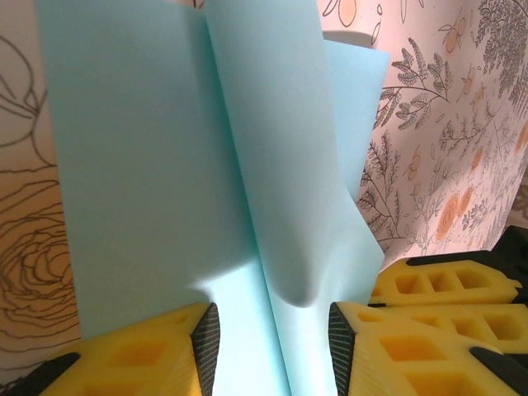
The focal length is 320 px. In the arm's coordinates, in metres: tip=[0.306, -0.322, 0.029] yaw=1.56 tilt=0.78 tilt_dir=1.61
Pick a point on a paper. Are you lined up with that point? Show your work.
Paper: at (157, 166)
Spot straight below the gripper: (244, 295)
Gap right in the picture ≈ -0.022 m
Gap up in the picture ≈ 0.049 m
Picture right, in the arm's axes = (cos(yaw), sin(yaw)) = (cos(1.56), sin(1.56)) = (0.011, 1.000)
Picture up, in the arm's axes = (-sin(yaw), cos(yaw)) = (-1.000, 0.011)
Move = gap right × picture right + gap up × picture up = -0.022 × (0.011, 1.000) + 0.049 × (-1.000, 0.011) = (-0.049, -0.021) m
Goal = tip + move = (0.306, -0.322) + (-0.049, -0.021) = (0.257, -0.343) m
Distance to move = √((-0.049)² + (-0.021)²) = 0.053 m
Lined up (within 0.02 m)? 0.053 ≥ 0.02, so no
